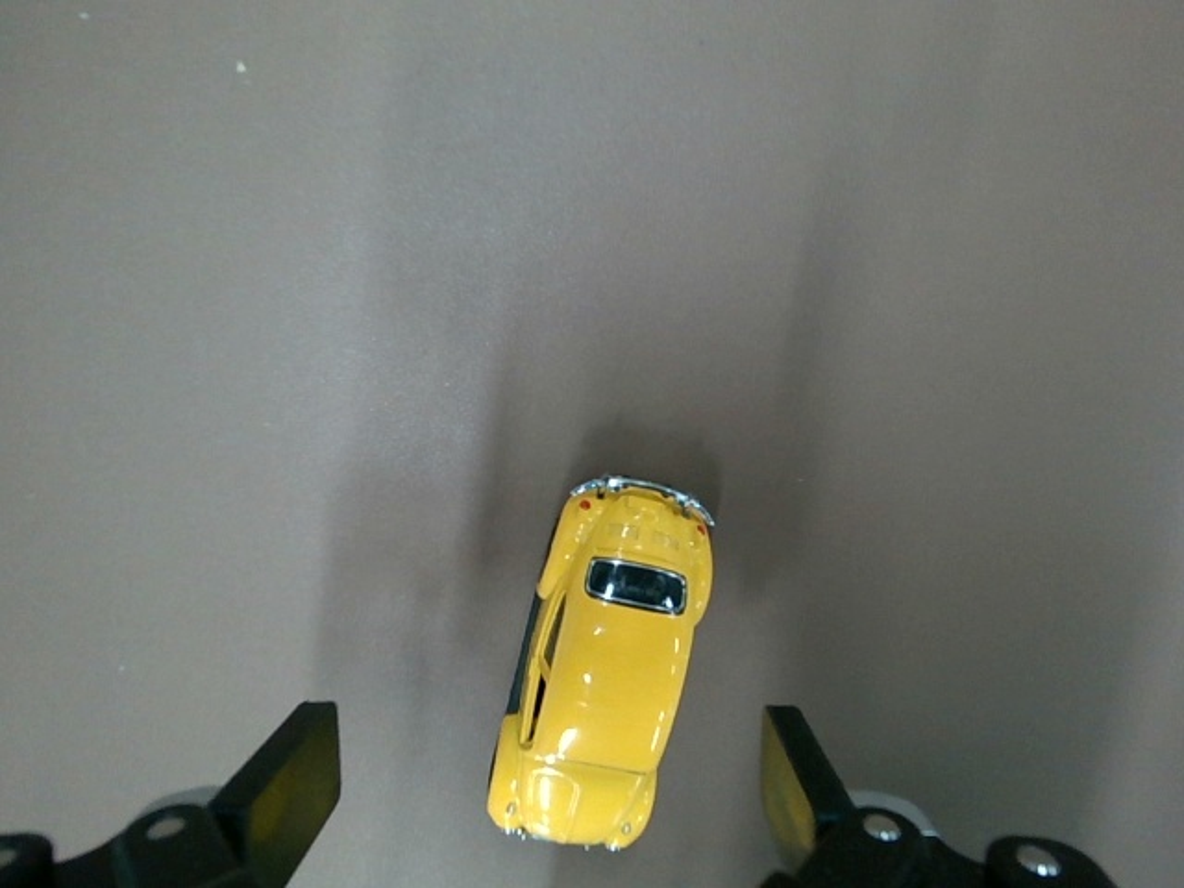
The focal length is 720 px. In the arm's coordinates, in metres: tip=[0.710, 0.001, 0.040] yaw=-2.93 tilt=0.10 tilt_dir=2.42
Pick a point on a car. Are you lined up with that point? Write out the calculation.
Car: at (604, 689)
Where the gripper would land: (553, 683)
Gap right in the image ≈ 0.013 m
Gap up in the image ≈ -0.001 m
Image right, in the arm's axes = (cos(yaw), sin(yaw)) = (cos(-2.93), sin(-2.93)) = (-0.978, -0.210)
Image up, in the arm's axes = (-sin(yaw), cos(yaw)) = (0.210, -0.978)
Move = gap right * image right + gap up * image up = 0.013 * (-0.978, -0.210) + (-0.001) * (0.210, -0.978) = (-0.013, -0.002) m
New position = tip + move = (0.710, 0.001) + (-0.013, -0.002) = (0.697, -0.001) m
Length of the move = sqrt((-0.013)^2 + (-0.002)^2) = 0.013 m
Lined up (within 0.02 m)? 0.013 < 0.02, so yes
